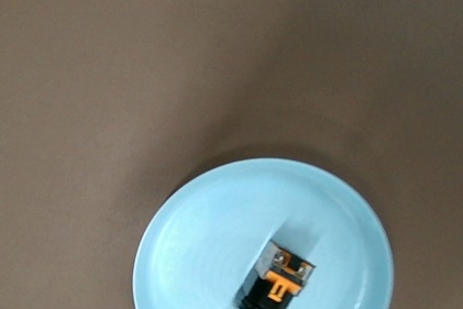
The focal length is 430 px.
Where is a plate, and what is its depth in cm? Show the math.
Position in the image: (188, 276)
Edges: (133, 279), (393, 279)
Size in pixels = 393 - 133 = 260 px
True size ≈ 18.4 cm
Distance = focal length × true size / size in pixels = 430 × 18.4 / 260 = 30.4 cm
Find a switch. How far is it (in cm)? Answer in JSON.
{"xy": [274, 296], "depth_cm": 28.3}
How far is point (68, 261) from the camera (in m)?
0.316
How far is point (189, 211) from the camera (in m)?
0.300
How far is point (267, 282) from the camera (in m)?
0.286
